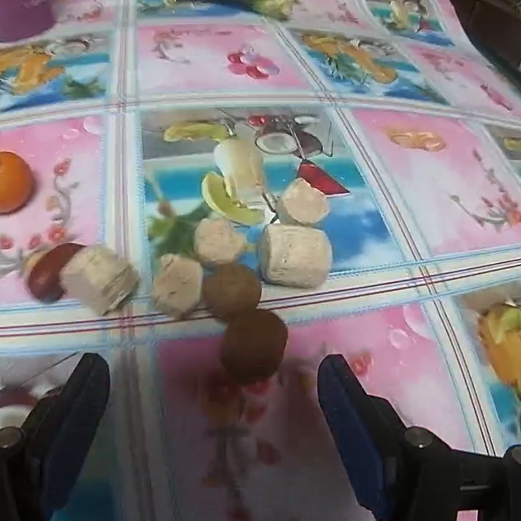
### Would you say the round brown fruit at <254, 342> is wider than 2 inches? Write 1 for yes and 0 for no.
0

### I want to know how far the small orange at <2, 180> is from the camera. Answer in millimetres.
165 millimetres, roughly.

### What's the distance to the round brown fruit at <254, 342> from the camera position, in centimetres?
Estimated at 13.1 centimetres.

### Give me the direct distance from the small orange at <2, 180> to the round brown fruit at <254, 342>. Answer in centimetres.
My estimate is 13.8 centimetres.

